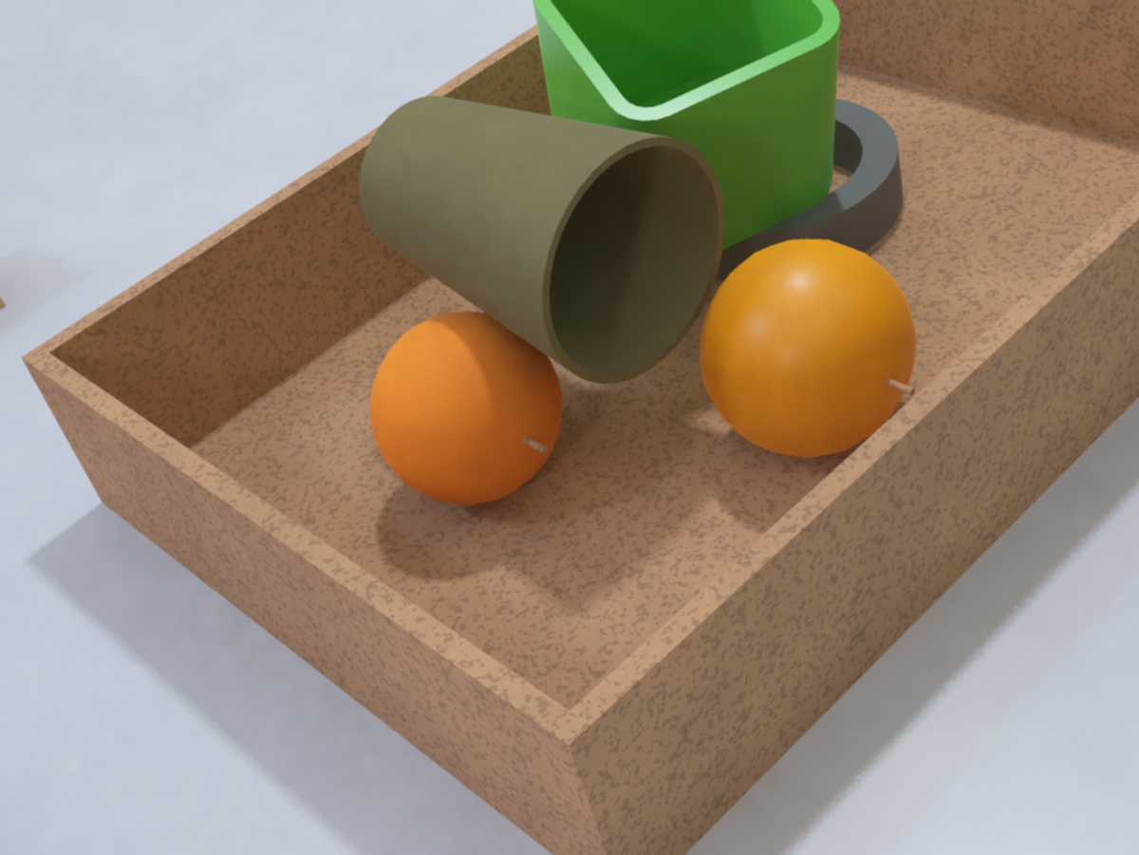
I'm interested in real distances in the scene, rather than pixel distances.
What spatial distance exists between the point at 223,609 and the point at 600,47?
10.32 inches

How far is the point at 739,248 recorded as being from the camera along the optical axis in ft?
2.12

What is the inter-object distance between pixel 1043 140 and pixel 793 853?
36.3cm

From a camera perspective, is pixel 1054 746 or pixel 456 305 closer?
pixel 1054 746

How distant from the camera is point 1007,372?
19.34 inches

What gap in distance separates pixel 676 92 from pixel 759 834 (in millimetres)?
337

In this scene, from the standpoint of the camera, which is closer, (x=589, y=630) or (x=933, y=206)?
(x=589, y=630)

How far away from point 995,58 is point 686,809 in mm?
394

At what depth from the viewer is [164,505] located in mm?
571

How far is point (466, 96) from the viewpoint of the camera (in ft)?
2.27

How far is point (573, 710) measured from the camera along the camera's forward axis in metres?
0.41

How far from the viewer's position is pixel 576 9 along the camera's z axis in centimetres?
62.0

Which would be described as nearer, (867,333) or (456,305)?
(867,333)

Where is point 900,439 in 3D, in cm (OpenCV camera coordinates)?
(9.4, 0.3, 46.2)

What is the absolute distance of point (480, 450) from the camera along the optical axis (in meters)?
0.55

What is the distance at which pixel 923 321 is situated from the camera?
61.4 cm

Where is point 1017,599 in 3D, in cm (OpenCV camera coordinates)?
(14.0, 5.4, 50.5)
